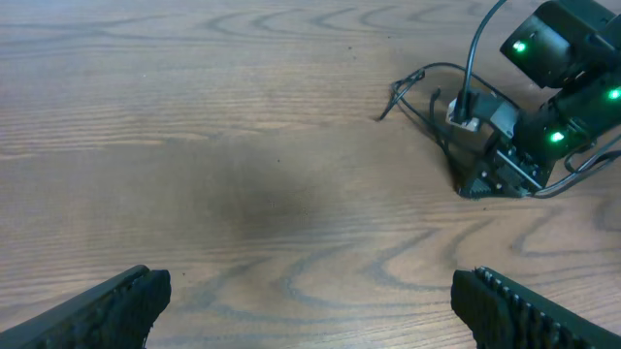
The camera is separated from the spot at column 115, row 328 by 70 mm.
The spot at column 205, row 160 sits 431 mm from the camera.
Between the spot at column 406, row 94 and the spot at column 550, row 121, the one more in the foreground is the spot at column 550, row 121.
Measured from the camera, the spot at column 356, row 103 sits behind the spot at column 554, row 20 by 223 mm.
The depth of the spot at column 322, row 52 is 553 mm.
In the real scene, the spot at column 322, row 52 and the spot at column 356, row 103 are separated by 124 mm, point to point.
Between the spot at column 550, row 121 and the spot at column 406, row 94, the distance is 237 mm.
